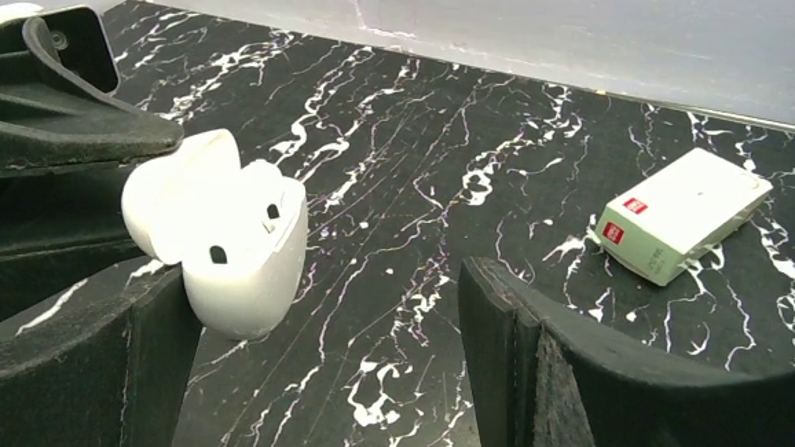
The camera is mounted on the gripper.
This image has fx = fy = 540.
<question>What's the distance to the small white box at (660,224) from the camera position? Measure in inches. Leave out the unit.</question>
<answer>13.4</answer>
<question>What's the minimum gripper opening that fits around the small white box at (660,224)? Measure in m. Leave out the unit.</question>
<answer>0.060</answer>
